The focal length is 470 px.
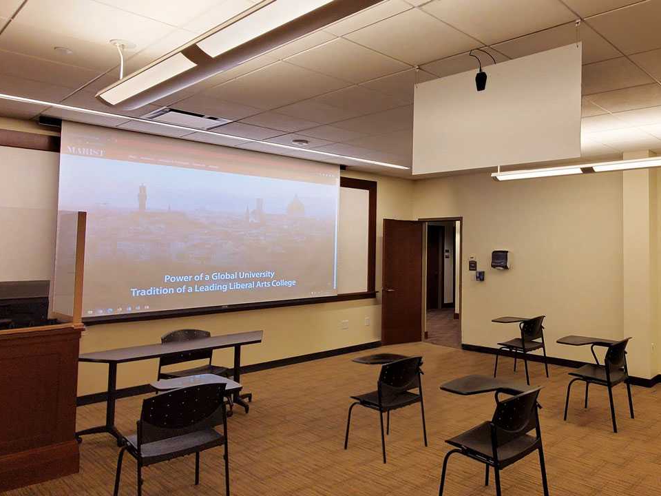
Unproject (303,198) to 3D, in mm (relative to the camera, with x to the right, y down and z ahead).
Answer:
(-399, -739, 6978)

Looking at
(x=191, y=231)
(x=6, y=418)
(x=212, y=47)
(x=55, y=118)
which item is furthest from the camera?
(x=191, y=231)

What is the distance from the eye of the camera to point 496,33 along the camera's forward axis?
8.95ft

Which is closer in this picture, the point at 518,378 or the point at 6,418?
the point at 6,418

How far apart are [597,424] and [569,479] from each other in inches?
55.3

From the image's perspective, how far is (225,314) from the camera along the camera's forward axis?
20.4 ft

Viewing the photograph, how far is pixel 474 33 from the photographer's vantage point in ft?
8.97

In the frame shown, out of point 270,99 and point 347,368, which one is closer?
point 270,99

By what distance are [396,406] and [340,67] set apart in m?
2.58

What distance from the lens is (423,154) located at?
320 centimetres

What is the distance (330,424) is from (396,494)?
1.42 m

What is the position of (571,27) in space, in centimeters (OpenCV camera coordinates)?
(136, -125, 262)

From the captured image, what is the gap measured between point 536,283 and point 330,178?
3568 mm

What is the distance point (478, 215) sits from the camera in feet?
25.9

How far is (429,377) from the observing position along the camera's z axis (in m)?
6.15

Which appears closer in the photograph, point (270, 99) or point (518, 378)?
point (270, 99)

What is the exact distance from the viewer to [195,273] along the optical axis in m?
5.92

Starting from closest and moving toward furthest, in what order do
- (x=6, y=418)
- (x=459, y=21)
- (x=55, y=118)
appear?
(x=459, y=21) → (x=6, y=418) → (x=55, y=118)

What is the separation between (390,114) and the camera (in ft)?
14.6

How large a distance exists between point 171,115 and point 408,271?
515cm

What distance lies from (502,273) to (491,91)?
5.17 metres

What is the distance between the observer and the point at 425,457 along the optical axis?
374 centimetres

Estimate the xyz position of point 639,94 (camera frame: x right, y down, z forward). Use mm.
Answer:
(2487, -1233, 3704)
